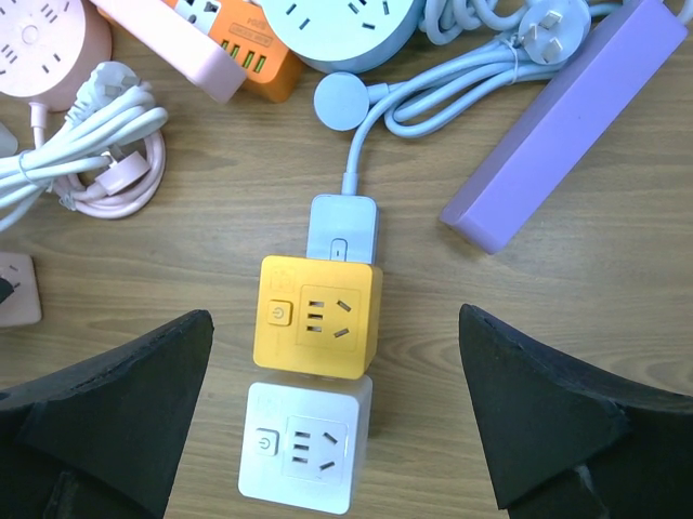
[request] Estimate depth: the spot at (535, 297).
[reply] 28.1 cm
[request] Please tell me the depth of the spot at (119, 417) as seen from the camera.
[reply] 9.2 cm
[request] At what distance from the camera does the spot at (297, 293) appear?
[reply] 21.9 cm
